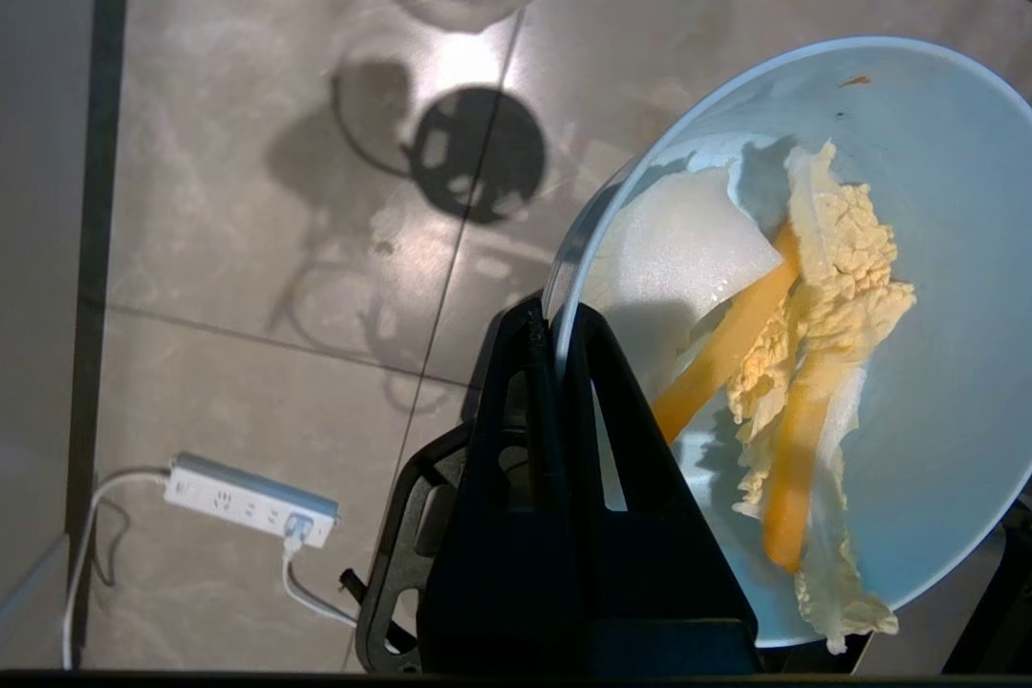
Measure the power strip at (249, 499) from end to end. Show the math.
Physical size ≈ 21.4 cm
Endpoints: (170, 475), (333, 525)
Apparent size = sqrt((333 - 170)^2 + (525 - 475)^2) = 170 px
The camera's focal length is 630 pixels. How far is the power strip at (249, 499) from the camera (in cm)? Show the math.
Depth = focal length * physical size / apparent size = 630 * 21.4 / 170 = 79.3 cm
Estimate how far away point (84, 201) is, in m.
0.565
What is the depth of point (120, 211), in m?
0.686
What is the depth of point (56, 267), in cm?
55.9
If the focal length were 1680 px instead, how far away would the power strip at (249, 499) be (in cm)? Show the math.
Depth = focal length * physical size / apparent size = 1680 * 21.4 / 170 = 211.5 cm
